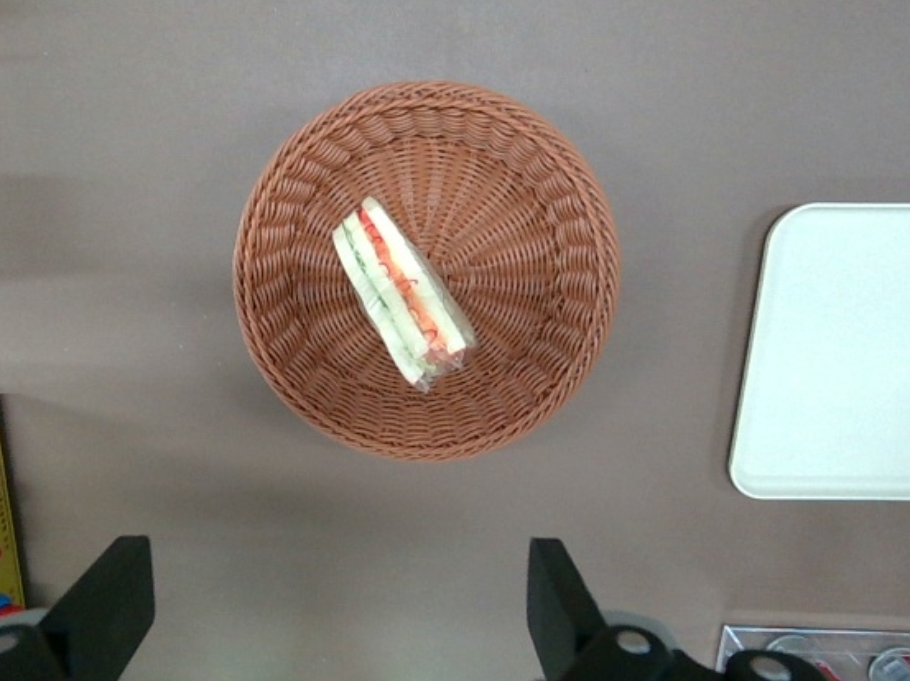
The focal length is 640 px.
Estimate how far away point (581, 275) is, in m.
0.50
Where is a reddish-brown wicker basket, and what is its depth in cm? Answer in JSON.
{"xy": [537, 186], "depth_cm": 50.1}
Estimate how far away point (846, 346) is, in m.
0.55
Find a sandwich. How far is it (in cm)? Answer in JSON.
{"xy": [403, 296], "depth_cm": 45.1}
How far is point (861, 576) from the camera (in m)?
0.61
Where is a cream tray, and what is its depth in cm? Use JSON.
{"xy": [833, 351], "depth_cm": 54.9}
